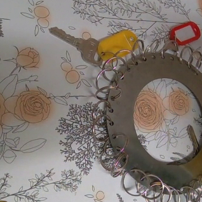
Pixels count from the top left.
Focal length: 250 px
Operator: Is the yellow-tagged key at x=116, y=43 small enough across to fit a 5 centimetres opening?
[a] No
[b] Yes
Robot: b
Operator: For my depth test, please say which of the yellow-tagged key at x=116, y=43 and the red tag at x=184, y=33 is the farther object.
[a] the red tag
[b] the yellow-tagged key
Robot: a
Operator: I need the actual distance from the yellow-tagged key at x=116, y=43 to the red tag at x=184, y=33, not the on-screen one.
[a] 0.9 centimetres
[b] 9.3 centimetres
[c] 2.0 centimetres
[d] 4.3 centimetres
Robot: b
